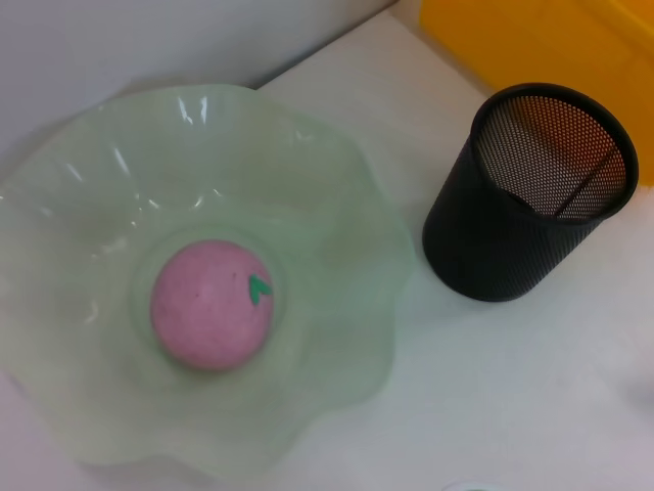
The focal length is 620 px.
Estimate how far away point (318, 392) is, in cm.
31.6
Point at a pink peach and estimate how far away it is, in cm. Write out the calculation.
Position in the image: (212, 303)
Edges: (212, 240), (212, 369)
Apparent size = 369 - 240 = 129 px
Real size ≈ 6.6 cm
Distance from the camera = focal length × real size / apparent size = 620 × 6.6 / 129 = 31.7 cm
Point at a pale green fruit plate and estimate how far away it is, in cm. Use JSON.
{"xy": [337, 205], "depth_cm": 37.0}
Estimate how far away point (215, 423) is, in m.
0.328
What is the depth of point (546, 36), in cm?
38.6
